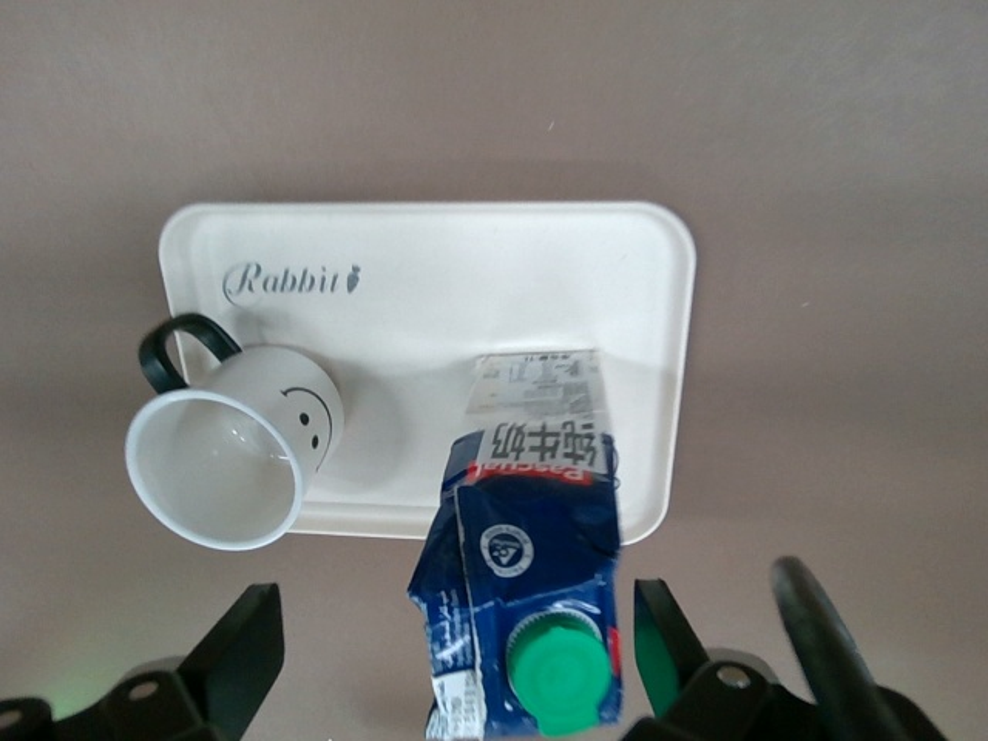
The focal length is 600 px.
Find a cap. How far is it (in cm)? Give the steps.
Pixel: (558, 655)
Endpoints: (513, 687), (607, 656)
Apparent size = √((607 − 513)² + (687 − 656)²) = 99 px
Real size ≈ 3.2 cm
Depth = focal length × real size / apparent size = 600 × 3.2 / 99 = 19.4 cm
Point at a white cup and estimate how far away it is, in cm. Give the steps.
Pixel: (227, 451)
Endpoints: (185, 537), (257, 346)
Apparent size = √((257 − 185)² + (537 − 346)²) = 204 px
Real size ≈ 11.3 cm
Depth = focal length × real size / apparent size = 600 × 11.3 / 204 = 33.2 cm
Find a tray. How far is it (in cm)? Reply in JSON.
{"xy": [395, 294], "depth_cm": 35.5}
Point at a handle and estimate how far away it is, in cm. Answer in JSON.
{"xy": [159, 369], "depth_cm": 30.0}
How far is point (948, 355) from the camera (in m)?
0.342
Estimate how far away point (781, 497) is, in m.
0.385
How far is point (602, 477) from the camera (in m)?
0.228
